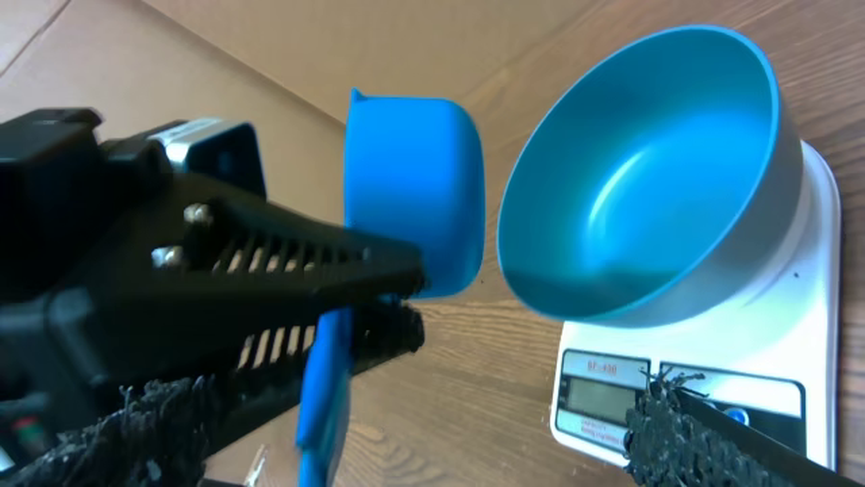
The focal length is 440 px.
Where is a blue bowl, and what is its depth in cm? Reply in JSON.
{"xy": [653, 190], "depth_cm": 28.5}
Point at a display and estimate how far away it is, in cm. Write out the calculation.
Location: (602, 399)
Endpoints: (595, 416), (604, 383)
Apparent size = √((604 − 595)² + (416 − 383)²) = 34 px
Physical size ≈ 2.1 cm
Distance from the camera = focal length × physical size / apparent size = 440 × 2.1 / 34 = 27.2 cm
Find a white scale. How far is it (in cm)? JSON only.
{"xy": [761, 342], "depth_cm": 21.2}
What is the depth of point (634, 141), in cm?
29.8
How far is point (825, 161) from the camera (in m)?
0.241
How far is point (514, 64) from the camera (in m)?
0.628
